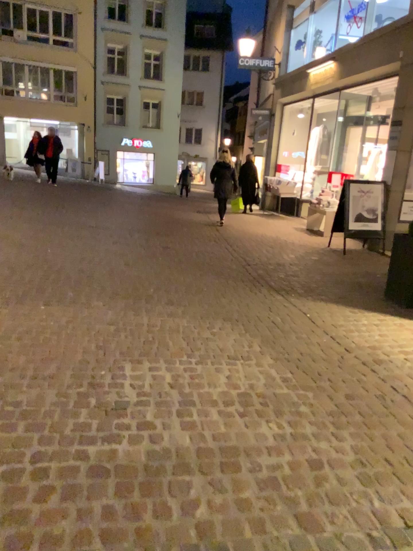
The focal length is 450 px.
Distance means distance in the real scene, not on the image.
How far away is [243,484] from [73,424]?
33.4 inches

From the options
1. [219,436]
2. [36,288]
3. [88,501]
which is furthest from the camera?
[36,288]

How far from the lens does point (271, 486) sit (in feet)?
6.21

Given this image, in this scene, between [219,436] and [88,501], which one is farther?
[219,436]

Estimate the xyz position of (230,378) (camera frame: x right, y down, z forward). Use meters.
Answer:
(0.15, 0.67, 2.79)

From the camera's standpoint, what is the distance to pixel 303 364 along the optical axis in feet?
10.2

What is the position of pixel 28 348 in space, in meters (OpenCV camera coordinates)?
(-1.13, 0.50, 2.87)

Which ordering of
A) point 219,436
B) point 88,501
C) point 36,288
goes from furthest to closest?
point 36,288 > point 219,436 > point 88,501

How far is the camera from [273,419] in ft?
7.82

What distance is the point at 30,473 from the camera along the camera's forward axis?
182 cm

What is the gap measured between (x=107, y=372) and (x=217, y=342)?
94 cm

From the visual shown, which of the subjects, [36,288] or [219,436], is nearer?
[219,436]

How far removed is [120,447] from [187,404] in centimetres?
51

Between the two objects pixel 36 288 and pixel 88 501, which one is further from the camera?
pixel 36 288

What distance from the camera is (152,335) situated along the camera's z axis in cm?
333

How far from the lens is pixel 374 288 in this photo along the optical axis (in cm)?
495

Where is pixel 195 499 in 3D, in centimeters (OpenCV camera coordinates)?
(-4, 90, 177)

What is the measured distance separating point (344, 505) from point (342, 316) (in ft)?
8.05

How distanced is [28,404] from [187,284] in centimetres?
256

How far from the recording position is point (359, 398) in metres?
2.72

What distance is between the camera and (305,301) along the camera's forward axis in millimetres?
4508

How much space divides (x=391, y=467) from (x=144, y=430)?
1.17m

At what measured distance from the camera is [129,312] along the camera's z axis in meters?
3.72
